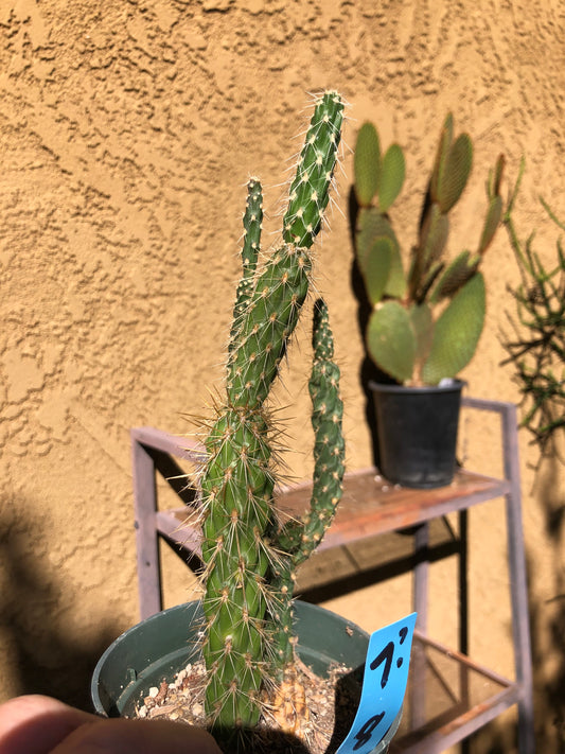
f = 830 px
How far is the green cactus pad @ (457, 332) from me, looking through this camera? 4.2 feet
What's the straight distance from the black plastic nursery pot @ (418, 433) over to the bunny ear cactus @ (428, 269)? 0.9 feet
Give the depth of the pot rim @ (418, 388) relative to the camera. 4.1 feet
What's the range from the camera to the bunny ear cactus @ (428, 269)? 4.3 feet
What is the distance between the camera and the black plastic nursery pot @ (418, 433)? 4.2 feet
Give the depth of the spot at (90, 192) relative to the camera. 3.7 feet
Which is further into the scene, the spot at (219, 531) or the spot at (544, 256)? the spot at (544, 256)
